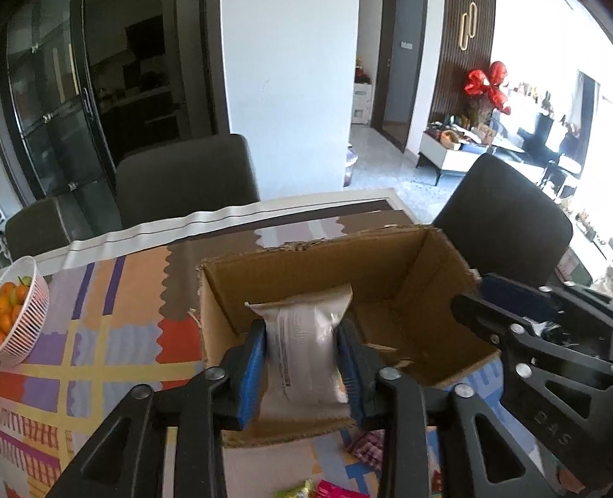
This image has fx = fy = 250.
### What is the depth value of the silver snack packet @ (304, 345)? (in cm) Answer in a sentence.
The depth is 9.6 cm.

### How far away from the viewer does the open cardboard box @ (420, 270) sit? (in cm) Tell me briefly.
Around 27.4 cm.

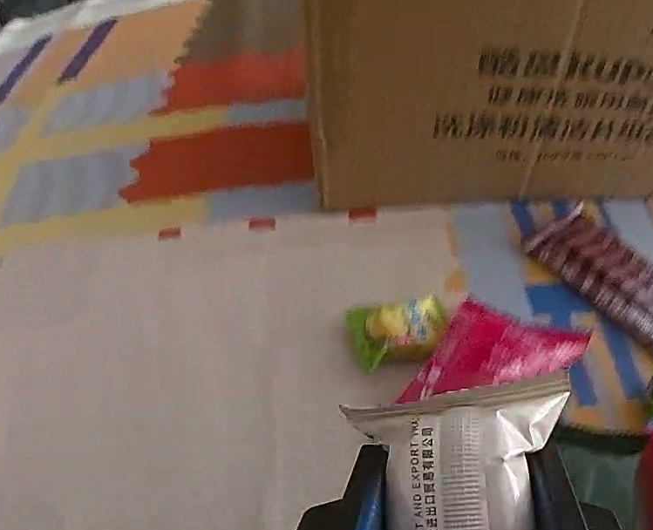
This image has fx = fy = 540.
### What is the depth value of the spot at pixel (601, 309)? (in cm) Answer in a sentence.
The depth is 21.8 cm.

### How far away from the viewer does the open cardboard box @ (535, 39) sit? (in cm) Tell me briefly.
Around 18.5 cm.

